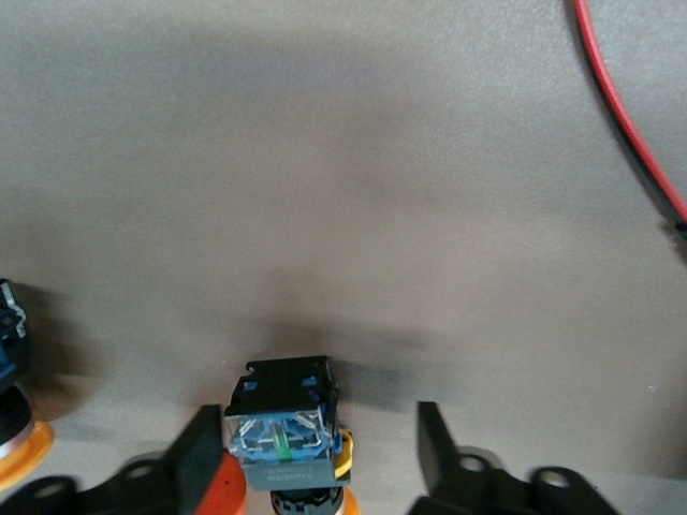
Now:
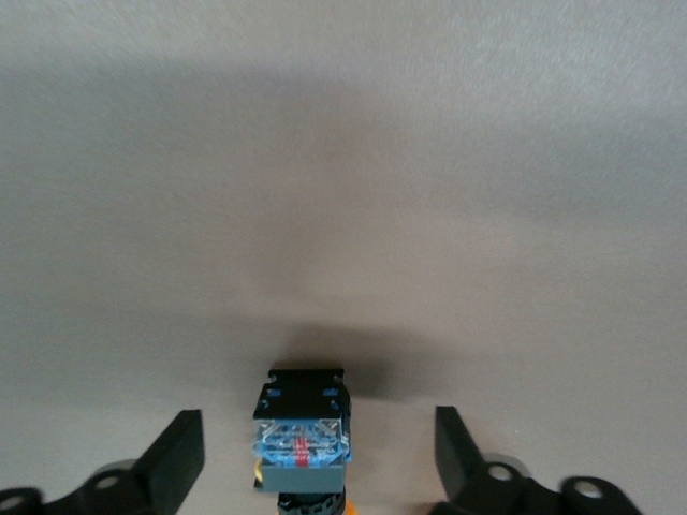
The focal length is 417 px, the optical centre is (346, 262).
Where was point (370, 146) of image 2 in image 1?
out of view
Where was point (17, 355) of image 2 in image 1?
out of view
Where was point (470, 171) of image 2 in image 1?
[50, 18]
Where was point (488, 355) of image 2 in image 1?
[157, 265]
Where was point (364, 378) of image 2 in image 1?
[32, 289]
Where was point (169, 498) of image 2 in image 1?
on the gripper
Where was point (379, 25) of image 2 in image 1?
out of view
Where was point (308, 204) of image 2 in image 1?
out of view
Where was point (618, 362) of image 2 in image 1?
[306, 278]
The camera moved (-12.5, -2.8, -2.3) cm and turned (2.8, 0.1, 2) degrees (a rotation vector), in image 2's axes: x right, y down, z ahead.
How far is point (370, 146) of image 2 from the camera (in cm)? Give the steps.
Same point in image 1: out of view, so can't triangulate
Depth: about 13.7 cm
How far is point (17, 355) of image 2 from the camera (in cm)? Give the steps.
Same point in image 1: out of view, so can't triangulate
Depth: about 17.5 cm
